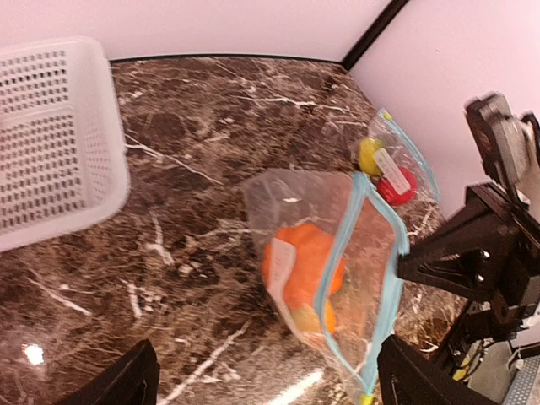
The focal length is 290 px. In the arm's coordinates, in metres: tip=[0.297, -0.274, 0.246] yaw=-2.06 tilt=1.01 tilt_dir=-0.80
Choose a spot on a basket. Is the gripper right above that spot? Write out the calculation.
Basket: pixel (64, 177)
Where the gripper would land: (176, 353)
Offset right in the image ~ -0.167 m
Offset up in the image ~ 0.182 m
Image right, in the arm's axes = (cos(yaw), sin(yaw)) = (cos(-2.06), sin(-2.06)) = (-0.470, -0.883)
Image up, in the arm's axes = (-sin(yaw), cos(yaw)) = (0.883, -0.470)
Move = offset right * image right + offset up * image up = -0.167 * (-0.470, -0.883) + 0.182 * (0.883, -0.470) = (0.239, 0.062) m
New position = tip + move = (0.297, -0.274) + (0.239, 0.062) = (0.536, -0.212) m
Length of the move = sqrt(0.239**2 + 0.062**2) = 0.247 m
Lined up (within 0.02 m)? 0.247 >= 0.02, so no
